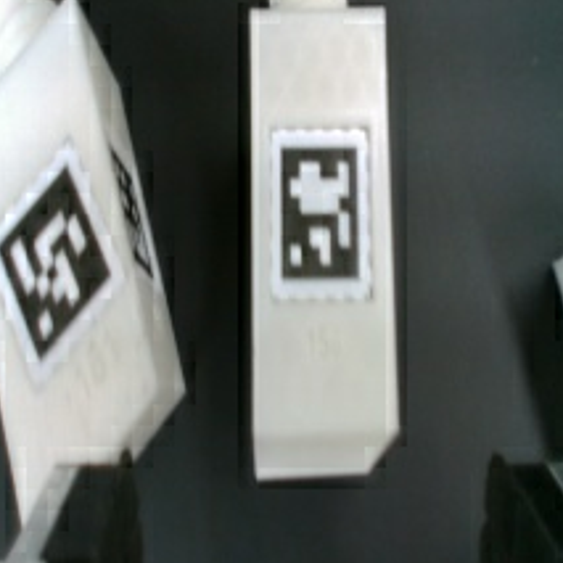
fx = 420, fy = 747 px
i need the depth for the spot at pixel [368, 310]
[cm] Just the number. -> 10.4
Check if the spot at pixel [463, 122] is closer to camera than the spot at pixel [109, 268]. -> no
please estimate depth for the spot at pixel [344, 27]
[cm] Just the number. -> 10.9
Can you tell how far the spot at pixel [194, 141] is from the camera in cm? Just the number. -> 14.0
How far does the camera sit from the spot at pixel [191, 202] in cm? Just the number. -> 13.9
